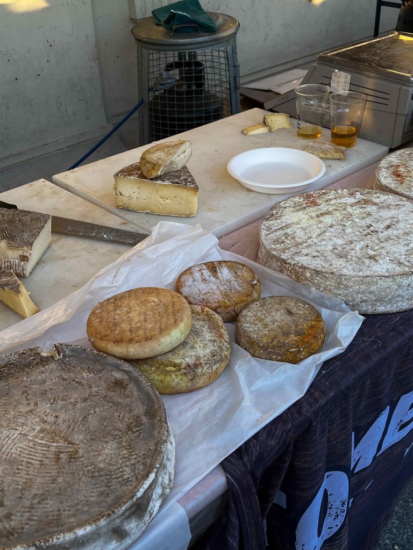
Compare the plastic cup at (x=311, y=109) with the white paper plate at (x=275, y=168) and say which is bigger.
=> the white paper plate
How far away from the viewer does the white paper plate at (x=275, y=168) sit, in m?
=> around 1.39 m
